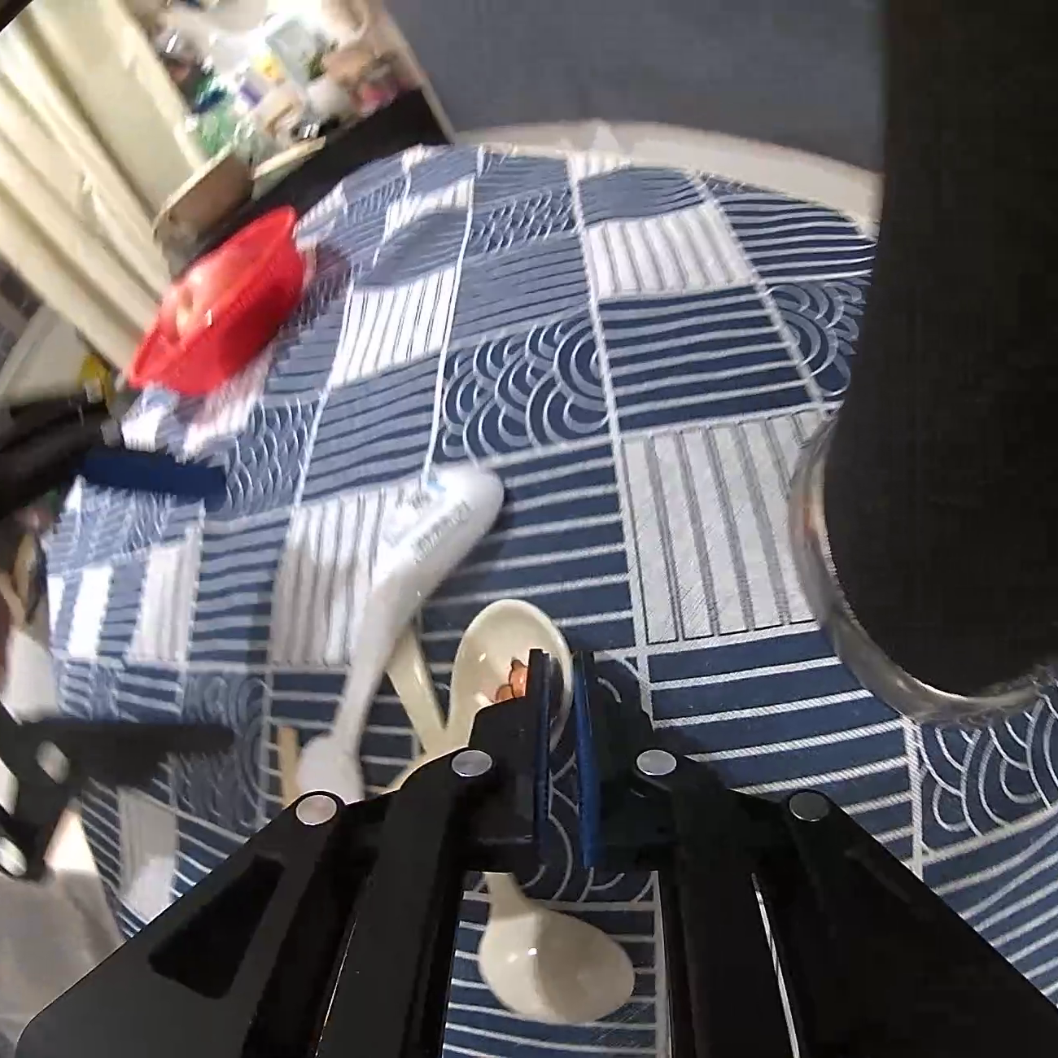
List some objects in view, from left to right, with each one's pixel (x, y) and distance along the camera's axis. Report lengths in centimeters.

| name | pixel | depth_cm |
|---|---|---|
| red plastic basket | [212, 322] | 23.8 |
| white ceramic spoon | [408, 670] | 15.6 |

